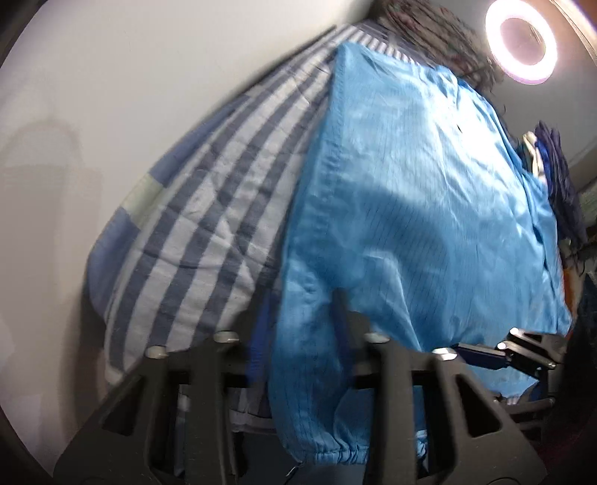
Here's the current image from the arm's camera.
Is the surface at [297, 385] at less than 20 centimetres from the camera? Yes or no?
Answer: Yes.
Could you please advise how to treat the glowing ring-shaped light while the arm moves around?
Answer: Please keep the arm clear of the ring light so that it isn't knocked or shifted.
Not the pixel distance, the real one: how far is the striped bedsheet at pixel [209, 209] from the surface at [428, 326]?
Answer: 17.1 centimetres.
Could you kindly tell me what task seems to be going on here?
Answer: The gripper seems to be handling a blue cloth or garment that is spread out, perhaps to fold or straighten it.
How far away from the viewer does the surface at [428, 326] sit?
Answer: 14.1 centimetres.
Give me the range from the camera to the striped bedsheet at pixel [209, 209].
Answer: 13.2 centimetres.
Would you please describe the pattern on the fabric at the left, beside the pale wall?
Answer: It has a checked pattern of white and dark blue-grey bands.
